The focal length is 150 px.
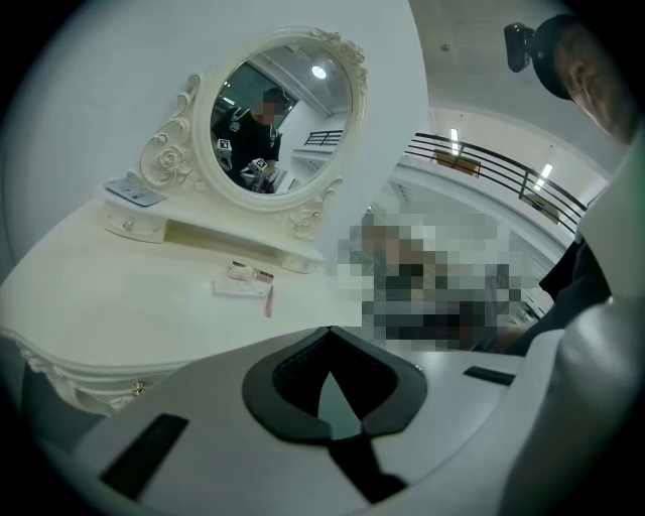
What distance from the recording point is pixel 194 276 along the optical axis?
0.280 m

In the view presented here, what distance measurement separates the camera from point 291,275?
0.558 metres

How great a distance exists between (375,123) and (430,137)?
3.172 meters

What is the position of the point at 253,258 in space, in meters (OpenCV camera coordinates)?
(-0.243, 0.009, 0.503)

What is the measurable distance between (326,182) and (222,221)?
40.5 centimetres

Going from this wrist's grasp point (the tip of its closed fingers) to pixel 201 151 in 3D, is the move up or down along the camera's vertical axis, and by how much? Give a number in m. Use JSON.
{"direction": "up", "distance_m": 0.332}

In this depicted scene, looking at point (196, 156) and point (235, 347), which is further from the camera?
point (196, 156)

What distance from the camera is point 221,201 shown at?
40.8 centimetres

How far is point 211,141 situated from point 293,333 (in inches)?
21.43

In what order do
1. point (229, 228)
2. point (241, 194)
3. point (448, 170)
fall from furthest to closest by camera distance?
point (448, 170) > point (241, 194) > point (229, 228)

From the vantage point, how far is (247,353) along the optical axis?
8.48 inches

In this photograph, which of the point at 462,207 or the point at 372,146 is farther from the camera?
the point at 462,207

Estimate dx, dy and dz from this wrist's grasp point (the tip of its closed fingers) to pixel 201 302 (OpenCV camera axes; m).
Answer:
(-0.246, 0.038, 0.134)

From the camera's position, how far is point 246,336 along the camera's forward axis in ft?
0.822

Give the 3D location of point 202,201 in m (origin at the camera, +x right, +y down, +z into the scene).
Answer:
(-0.364, -0.165, 0.373)

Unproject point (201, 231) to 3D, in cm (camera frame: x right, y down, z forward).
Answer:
(-38.9, -7.8, 40.6)

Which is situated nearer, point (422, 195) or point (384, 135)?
point (384, 135)

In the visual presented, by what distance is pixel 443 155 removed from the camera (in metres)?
2.134

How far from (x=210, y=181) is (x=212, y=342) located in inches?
16.29

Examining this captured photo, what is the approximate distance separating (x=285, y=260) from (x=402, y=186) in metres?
3.477

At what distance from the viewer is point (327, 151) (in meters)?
4.423

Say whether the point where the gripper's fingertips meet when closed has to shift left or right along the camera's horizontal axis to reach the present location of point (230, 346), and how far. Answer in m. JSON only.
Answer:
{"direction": "left", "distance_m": 0.167}

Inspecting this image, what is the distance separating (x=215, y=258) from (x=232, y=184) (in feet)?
0.739

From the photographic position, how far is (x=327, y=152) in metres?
4.416

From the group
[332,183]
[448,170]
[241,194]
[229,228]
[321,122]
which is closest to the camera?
[229,228]

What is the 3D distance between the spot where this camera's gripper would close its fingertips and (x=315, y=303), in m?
0.390

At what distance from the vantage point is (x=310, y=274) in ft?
2.172
